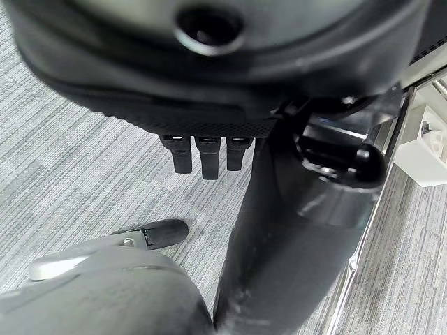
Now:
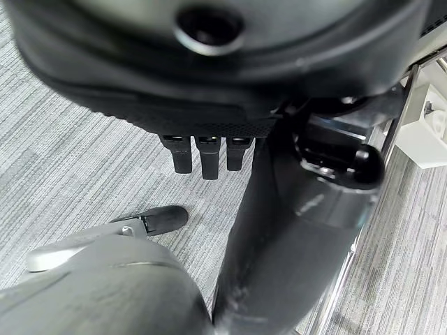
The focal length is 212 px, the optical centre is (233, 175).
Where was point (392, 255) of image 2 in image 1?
[395, 275]
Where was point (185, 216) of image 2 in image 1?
[185, 230]
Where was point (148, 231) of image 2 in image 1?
[148, 244]
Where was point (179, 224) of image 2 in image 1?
[179, 238]
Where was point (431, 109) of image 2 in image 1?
[429, 129]
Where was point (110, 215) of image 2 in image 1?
[111, 228]
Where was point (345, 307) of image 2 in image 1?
[347, 328]
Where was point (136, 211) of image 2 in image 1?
[137, 224]
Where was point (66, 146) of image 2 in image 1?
[72, 159]
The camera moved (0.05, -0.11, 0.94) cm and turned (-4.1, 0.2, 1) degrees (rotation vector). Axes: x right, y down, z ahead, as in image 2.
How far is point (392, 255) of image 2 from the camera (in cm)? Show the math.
In image 1: (395, 275)
Lens distortion: small
Without the rotation = (395, 275) rotated by (4.1, -0.2, -1) degrees = (391, 254)
Shift in x = 391 - 392 = -1 px, too small to triangulate
Depth by eye ≈ 79.4 cm
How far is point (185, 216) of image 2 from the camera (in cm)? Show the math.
In image 1: (185, 230)
Lens distortion: small
Without the rotation = (185, 230) rotated by (4.1, -0.2, -1) degrees = (186, 215)
Shift in x = 186 - 185 = 1 px, too small to triangulate
Depth by eye ≈ 56.7 cm
